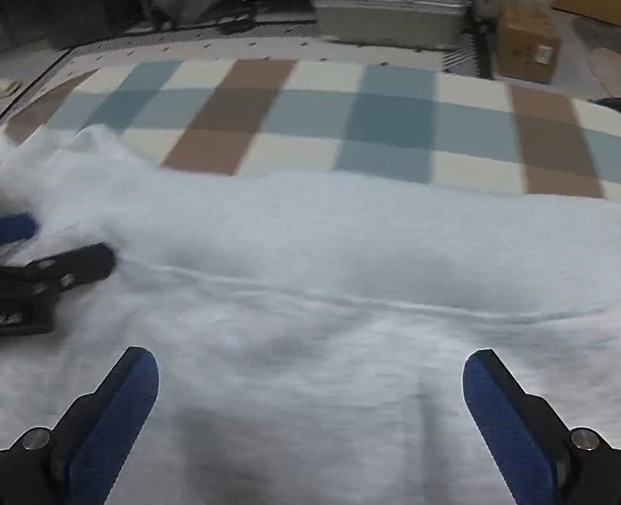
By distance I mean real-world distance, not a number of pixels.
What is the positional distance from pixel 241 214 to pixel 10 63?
248.3cm

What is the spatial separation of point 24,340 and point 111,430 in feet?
0.36

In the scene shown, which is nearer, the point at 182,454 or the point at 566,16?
the point at 182,454

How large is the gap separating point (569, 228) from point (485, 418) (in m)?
0.12

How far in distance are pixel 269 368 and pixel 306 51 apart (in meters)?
1.22

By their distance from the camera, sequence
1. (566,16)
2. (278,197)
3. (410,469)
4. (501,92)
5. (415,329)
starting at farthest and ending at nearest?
(566,16) → (501,92) → (278,197) → (415,329) → (410,469)

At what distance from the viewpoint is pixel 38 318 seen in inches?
5.52

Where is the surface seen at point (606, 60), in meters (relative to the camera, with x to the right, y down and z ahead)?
(1.086, -0.692, 1.076)

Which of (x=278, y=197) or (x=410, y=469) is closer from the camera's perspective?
(x=410, y=469)

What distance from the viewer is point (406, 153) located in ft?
0.86

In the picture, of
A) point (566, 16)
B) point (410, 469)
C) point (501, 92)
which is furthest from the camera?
point (566, 16)

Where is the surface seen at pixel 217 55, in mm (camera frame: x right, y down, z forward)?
(-316, -667, 1244)

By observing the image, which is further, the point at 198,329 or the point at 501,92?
the point at 501,92

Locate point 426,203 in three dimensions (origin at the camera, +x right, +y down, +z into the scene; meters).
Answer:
(0.053, -0.022, 0.182)

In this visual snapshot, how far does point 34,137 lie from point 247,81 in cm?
18.8

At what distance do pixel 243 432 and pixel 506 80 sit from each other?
3.890 ft

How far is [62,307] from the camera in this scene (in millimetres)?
165

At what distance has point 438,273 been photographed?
0.16 meters

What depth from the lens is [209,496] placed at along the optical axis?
4.77 inches

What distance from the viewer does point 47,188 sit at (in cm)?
24.0

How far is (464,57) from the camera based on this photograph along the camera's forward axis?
1.06 meters

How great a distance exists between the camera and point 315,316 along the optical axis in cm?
15.8

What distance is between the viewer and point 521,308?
150 mm
